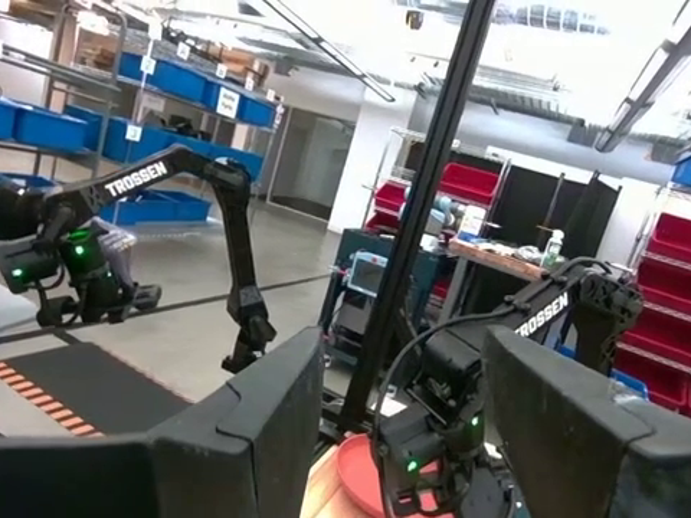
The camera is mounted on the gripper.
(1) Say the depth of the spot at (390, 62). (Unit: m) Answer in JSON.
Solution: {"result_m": 5.48}
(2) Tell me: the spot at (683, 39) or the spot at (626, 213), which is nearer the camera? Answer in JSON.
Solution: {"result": "spot at (683, 39)"}
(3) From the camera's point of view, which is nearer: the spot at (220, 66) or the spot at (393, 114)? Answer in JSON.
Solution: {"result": "spot at (220, 66)"}
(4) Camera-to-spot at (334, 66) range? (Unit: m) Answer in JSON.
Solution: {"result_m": 5.55}
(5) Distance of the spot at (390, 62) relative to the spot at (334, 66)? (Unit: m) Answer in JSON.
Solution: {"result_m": 0.67}
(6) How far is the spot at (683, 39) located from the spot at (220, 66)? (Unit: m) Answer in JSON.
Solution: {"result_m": 3.00}
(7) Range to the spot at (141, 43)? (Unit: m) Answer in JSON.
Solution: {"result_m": 3.32}
